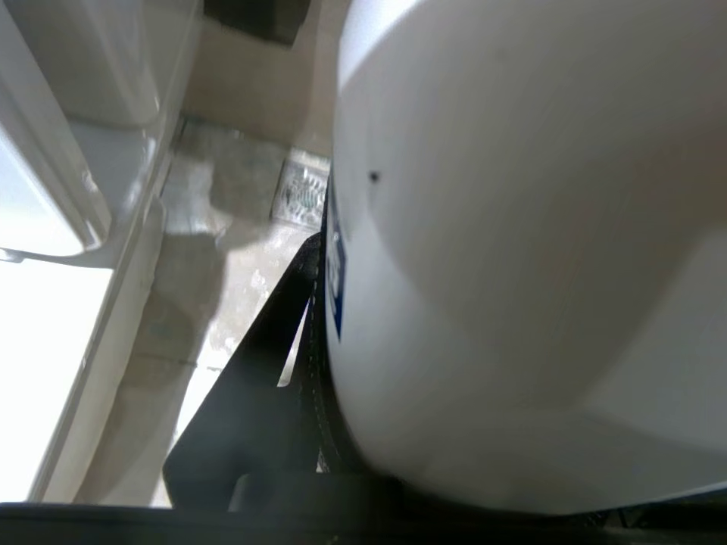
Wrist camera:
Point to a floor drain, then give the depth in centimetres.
(299, 193), 79.3 cm

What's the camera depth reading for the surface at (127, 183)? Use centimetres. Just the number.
32.2

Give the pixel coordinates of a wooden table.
no wooden table in view

